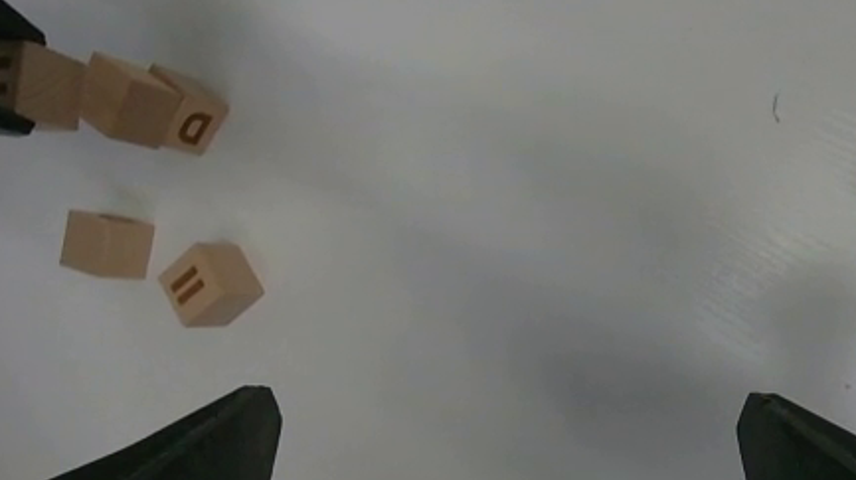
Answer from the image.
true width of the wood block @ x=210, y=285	4.1 cm.
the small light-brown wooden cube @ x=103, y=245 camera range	38.8 cm.
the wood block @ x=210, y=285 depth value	36.4 cm.
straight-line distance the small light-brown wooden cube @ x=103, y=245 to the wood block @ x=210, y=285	7.1 cm.
